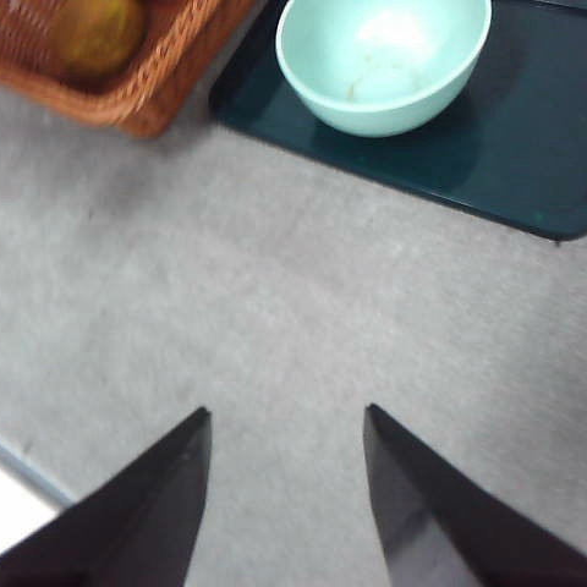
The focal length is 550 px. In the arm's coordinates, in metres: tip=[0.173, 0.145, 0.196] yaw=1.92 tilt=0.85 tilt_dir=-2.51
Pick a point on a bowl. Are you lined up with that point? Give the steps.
Bowl: pixel (374, 66)
Spot straight below the gripper: (390, 495)
Offset right in the picture ≈ 0.011 m, ignoring height (the point only appears left of the landing spot because of the viewpoint)
Offset up in the picture ≈ 0.268 m
Picture right, in the arm's axes = (cos(yaw), sin(yaw)) = (cos(1.92), sin(1.92)) = (-0.342, 0.940)
Picture up, in the arm's axes = (-sin(yaw), cos(yaw)) = (-0.940, -0.342)
Move = offset right · picture right + offset up · picture up = 0.011 · (-0.342, 0.940) + 0.268 · (-0.940, -0.342) = (-0.256, -0.081) m
Target = tip + move = (0.173, 0.145) + (-0.256, -0.081) = (-0.083, 0.064) m
Length of the move = √((-0.256)² + (-0.081)²) = 0.269 m
Lined up (within 0.02 m)? 0.269 ≥ 0.02, so no
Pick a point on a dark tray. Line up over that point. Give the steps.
Dark tray: pixel (532, 149)
Spot straight below the gripper: (390, 495)
Offset right in the picture ≈ 0.097 m
Offset up in the picture ≈ 0.187 m
Picture right, in the arm's axes = (cos(yaw), sin(yaw)) = (cos(1.92), sin(1.92)) = (-0.342, 0.940)
Picture up, in the arm's axes = (-sin(yaw), cos(yaw)) = (-0.940, -0.342)
Move = offset right · picture right + offset up · picture up = 0.097 · (-0.342, 0.940) + 0.187 · (-0.940, -0.342) = (-0.209, 0.027) m
Target = tip + move = (0.173, 0.145) + (-0.209, 0.027) = (-0.036, 0.172) m
Length of the move = √((-0.209)² + 0.027²) = 0.211 m
Lined up before moving (within 0.02 m)? 0.211 ≥ 0.02, so no
